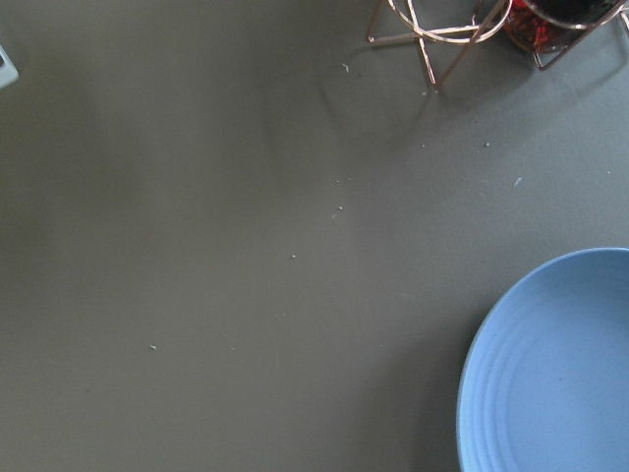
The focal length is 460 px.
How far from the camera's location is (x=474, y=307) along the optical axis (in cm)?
30.9

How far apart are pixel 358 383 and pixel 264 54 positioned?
0.234 meters

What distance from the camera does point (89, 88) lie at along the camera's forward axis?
0.307 meters

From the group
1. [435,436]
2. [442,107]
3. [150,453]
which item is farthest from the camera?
[442,107]

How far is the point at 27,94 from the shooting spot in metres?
0.302

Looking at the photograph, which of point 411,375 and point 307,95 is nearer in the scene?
point 411,375

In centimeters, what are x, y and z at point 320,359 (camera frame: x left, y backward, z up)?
(-0.4, -29.2, -7.7)

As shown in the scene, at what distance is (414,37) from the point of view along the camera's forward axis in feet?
1.119

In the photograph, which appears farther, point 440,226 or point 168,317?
point 440,226

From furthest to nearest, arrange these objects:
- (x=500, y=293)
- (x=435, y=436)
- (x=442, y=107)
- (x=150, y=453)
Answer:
(x=442, y=107), (x=500, y=293), (x=435, y=436), (x=150, y=453)

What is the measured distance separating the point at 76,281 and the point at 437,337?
234 millimetres

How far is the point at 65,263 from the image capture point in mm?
285

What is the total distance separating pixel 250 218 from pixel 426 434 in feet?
0.587

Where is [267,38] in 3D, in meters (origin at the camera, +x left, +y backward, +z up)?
(0.034, -0.328, 0.144)

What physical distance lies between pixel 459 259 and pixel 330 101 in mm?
142

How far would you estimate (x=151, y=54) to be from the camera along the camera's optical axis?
0.317m

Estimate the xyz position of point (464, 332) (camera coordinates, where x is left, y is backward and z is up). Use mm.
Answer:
(-100, -305, -63)

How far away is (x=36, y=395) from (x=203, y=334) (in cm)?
10.2

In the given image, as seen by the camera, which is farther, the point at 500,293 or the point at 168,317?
the point at 500,293

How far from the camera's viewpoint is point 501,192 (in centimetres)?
32.6

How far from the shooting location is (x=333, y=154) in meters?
0.317

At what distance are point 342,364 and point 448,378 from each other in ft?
0.233

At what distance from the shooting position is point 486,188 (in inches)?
12.80
